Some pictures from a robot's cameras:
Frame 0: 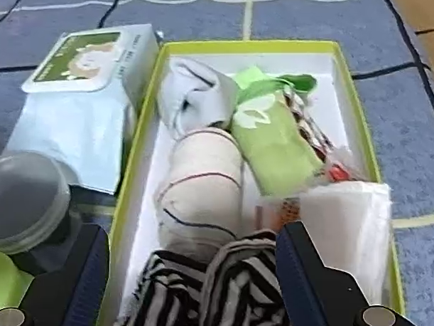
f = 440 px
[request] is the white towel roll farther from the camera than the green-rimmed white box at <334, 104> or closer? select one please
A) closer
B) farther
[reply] A
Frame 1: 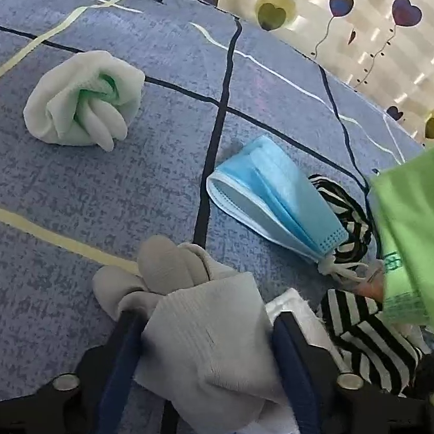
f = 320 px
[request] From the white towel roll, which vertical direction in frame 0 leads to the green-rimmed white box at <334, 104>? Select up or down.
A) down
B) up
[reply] B
